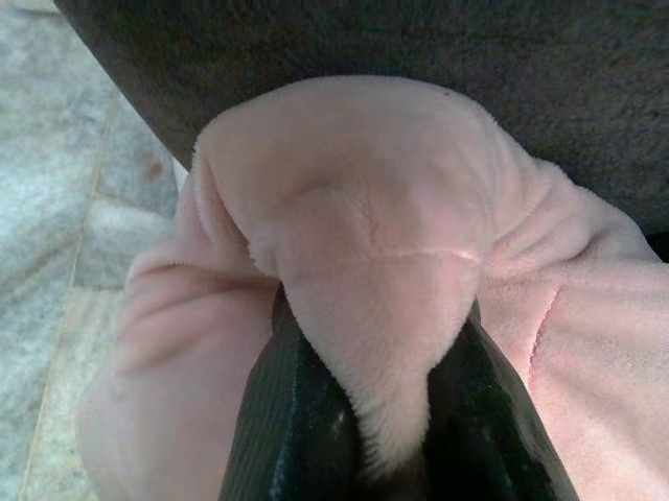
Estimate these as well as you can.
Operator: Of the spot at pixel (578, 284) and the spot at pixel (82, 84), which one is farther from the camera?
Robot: the spot at pixel (82, 84)
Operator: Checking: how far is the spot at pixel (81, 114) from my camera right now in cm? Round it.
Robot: about 37 centimeters
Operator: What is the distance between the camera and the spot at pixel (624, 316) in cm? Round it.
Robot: about 10 centimeters
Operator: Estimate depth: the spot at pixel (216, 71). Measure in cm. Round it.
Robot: about 9 centimeters
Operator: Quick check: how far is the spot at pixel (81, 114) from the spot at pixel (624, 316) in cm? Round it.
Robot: about 42 centimeters
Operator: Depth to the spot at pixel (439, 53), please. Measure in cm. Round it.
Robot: about 8 centimeters
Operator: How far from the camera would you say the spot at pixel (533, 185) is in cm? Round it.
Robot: about 10 centimeters
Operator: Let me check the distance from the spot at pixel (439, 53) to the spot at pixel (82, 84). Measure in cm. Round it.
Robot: about 40 centimeters
